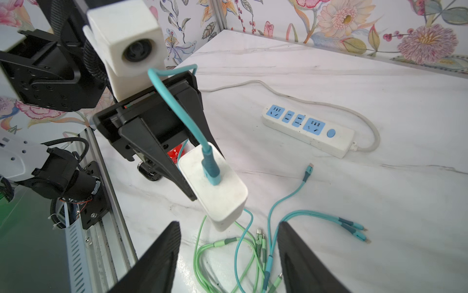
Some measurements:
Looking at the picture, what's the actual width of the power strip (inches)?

2.1 in.

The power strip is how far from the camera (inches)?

13.6 in.

